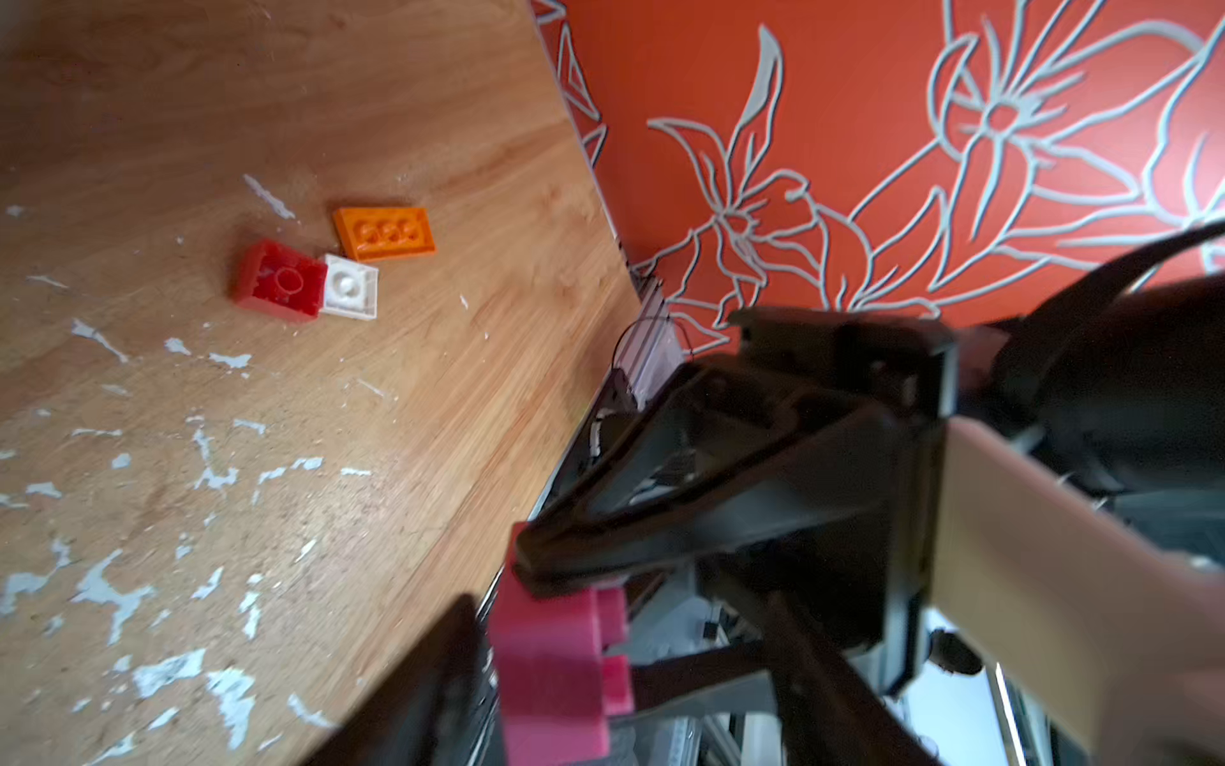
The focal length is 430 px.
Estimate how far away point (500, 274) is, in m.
0.400
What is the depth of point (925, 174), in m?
0.512
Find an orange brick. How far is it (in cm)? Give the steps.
Pixel: (380, 232)
Edges: (339, 235), (431, 235)
Span in pixels = 431 - 339 = 92 px
Physical span ≈ 6.1 cm
Distance from the camera = focal length * physical span / span in pixels = 430 * 6.1 / 92 = 28.5 cm
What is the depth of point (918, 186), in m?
0.520
